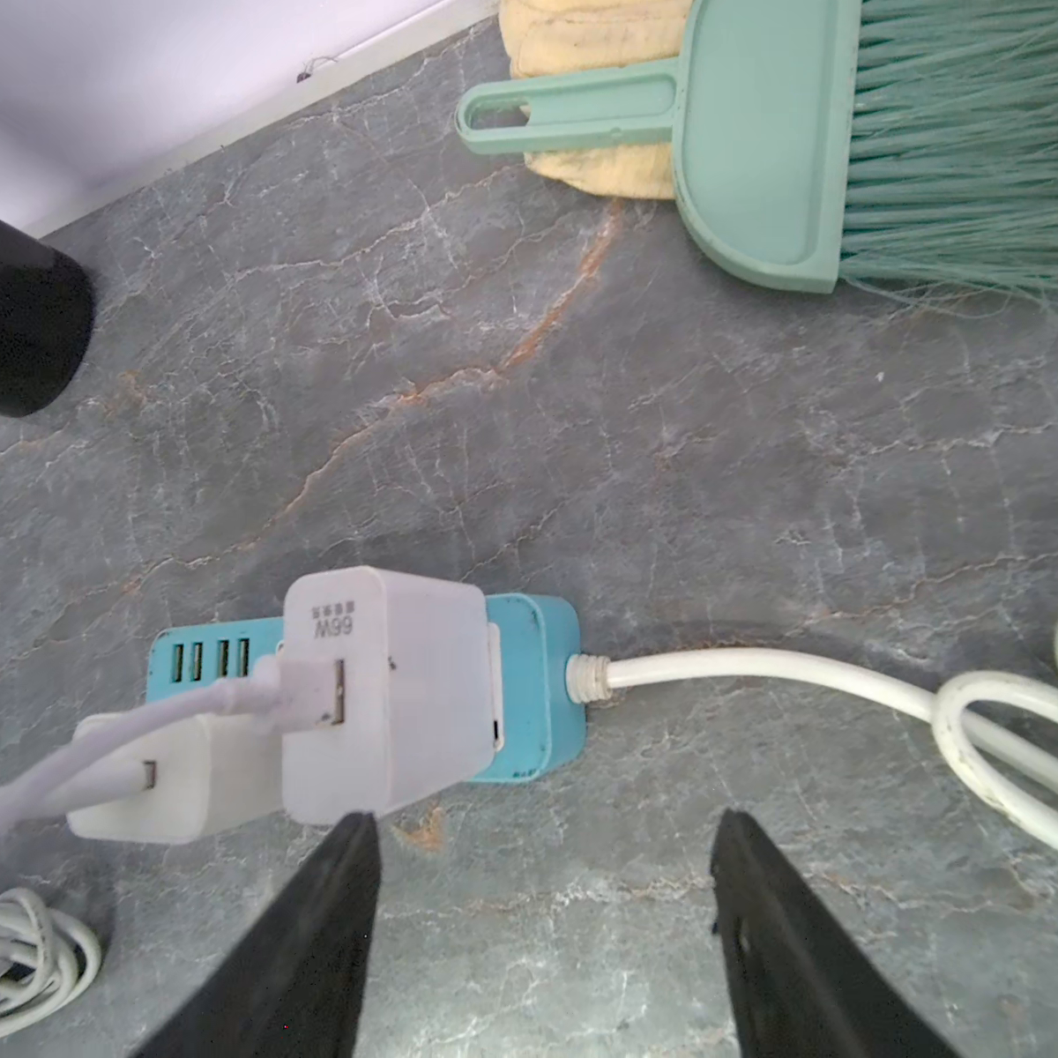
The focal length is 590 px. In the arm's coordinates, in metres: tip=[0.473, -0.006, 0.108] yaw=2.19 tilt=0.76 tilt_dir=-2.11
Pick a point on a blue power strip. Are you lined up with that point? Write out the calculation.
Blue power strip: pixel (203, 651)
Spot straight below the gripper: (647, 767)
Error right in the picture ≈ -0.152 m
Error up in the picture ≈ 0.033 m
Picture right, in the arm's axes = (cos(yaw), sin(yaw)) = (cos(2.19), sin(2.19)) = (-0.580, 0.814)
Picture up, in the arm's axes = (-sin(yaw), cos(yaw)) = (-0.814, -0.580)
Move = error right × picture right + error up × picture up = -0.152 × (-0.580, 0.814) + 0.033 × (-0.814, -0.580) = (0.061, -0.143) m
Target = tip + move = (0.473, -0.006) + (0.061, -0.143) = (0.534, -0.149) m
Distance to move = √(0.061² + (-0.143)²) = 0.155 m
Lined up (within 0.02 m)? 0.155 ≥ 0.02, so no
